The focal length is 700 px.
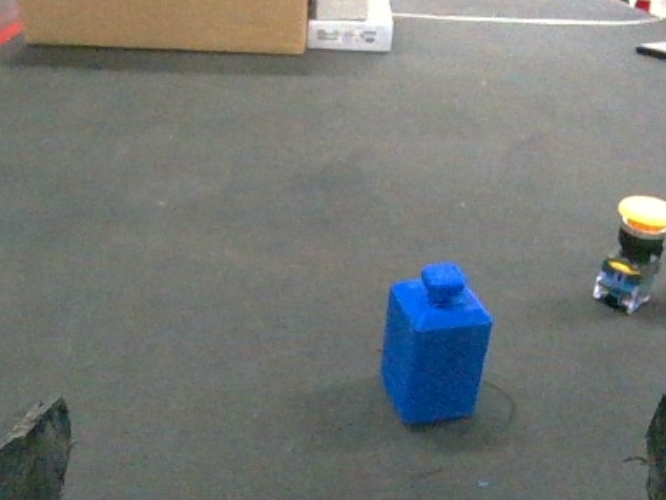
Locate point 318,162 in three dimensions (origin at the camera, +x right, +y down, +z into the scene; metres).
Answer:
(-0.017, -0.094, 0.760)

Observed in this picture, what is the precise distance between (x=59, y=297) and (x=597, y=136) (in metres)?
0.664

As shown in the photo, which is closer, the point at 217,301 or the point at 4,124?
the point at 217,301

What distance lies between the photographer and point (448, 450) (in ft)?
1.292

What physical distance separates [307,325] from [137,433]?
0.146m

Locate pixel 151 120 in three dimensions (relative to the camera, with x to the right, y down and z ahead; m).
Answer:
(-0.221, -0.157, 0.850)

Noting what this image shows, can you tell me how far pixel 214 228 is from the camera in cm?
61.3

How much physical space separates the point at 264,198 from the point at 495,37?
0.820 m

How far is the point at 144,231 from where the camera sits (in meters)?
0.604

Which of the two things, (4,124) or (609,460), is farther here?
(4,124)

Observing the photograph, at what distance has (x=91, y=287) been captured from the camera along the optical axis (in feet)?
1.714

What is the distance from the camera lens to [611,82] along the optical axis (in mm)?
1089

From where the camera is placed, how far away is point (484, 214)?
26.09 inches

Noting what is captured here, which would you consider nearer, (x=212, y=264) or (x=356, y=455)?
(x=356, y=455)

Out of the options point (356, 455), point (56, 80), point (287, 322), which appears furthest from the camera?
point (56, 80)

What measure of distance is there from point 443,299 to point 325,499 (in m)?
0.123

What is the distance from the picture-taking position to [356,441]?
395mm

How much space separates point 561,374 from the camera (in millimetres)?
457

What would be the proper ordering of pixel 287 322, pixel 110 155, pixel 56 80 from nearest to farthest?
1. pixel 287 322
2. pixel 110 155
3. pixel 56 80

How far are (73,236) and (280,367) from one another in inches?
9.78

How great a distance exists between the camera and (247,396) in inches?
16.66

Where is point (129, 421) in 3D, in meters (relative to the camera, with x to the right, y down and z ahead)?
(-0.119, 0.100, 0.400)

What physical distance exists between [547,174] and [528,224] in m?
0.137
